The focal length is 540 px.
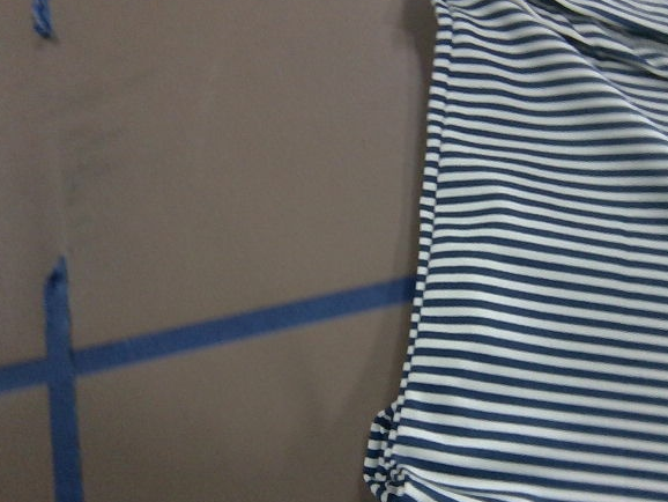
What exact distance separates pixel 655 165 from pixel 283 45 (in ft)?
0.58

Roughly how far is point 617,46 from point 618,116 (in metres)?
0.04

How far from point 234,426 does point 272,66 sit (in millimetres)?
155

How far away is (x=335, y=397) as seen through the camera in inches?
7.98

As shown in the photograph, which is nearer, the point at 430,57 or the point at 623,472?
the point at 623,472

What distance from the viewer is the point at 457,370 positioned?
210 millimetres

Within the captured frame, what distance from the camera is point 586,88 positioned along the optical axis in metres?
0.25

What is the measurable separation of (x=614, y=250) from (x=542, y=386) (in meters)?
0.07

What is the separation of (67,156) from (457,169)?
0.546 ft

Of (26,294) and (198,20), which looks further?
(198,20)

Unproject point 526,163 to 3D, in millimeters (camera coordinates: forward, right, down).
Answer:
(245, 88, -40)

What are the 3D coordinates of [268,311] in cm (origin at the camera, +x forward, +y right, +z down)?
(21.0, -2.6, 2.4)

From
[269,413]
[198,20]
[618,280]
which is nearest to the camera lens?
[269,413]

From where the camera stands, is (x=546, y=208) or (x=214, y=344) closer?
(x=214, y=344)

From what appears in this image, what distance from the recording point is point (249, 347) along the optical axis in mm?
206

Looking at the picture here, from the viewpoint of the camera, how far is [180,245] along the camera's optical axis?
21.7cm

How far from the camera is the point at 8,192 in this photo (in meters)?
0.22

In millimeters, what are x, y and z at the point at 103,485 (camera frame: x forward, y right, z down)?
(190, -82, 83)

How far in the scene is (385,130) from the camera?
0.781ft

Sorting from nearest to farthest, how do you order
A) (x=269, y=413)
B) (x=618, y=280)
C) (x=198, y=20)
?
(x=269, y=413) → (x=618, y=280) → (x=198, y=20)

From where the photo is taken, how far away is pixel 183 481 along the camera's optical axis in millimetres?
191

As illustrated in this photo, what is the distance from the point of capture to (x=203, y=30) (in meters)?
0.25

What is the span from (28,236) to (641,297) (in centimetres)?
25.3
